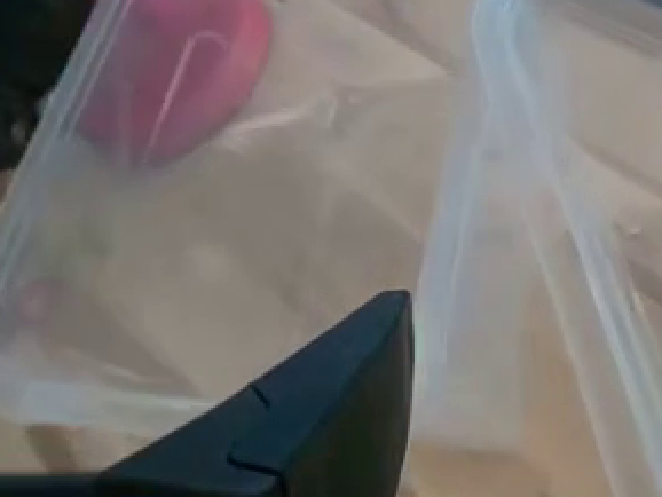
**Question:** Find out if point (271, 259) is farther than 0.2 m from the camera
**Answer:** Yes

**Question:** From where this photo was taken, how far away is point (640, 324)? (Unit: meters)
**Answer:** The depth is 0.316 m.

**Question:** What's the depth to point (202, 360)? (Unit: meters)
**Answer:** I'd say 0.430 m.

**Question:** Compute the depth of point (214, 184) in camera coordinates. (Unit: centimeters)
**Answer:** About 48.2 cm from the camera.

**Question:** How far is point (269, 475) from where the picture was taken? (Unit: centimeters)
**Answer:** Maybe 6.1 cm.

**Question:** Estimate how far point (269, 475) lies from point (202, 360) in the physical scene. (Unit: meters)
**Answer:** I get 0.376 m.

